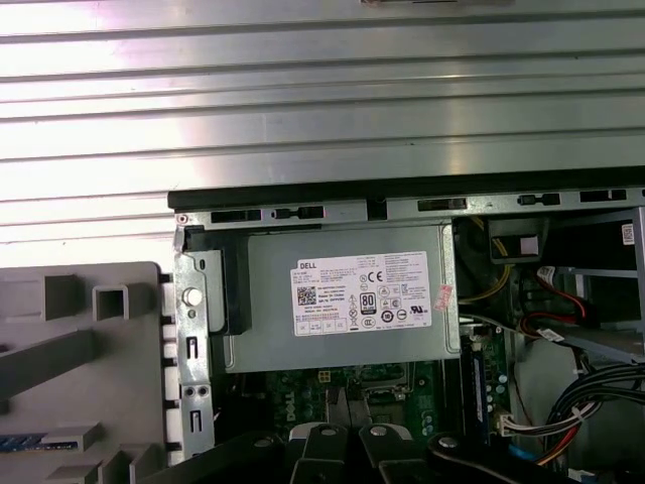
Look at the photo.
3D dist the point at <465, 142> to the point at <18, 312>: 46 centimeters.
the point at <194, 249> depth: 21 centimeters.
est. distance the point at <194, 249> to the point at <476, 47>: 35 centimeters.
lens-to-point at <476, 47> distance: 40 centimeters.
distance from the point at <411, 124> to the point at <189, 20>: 24 centimeters.
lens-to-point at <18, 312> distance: 37 centimeters.
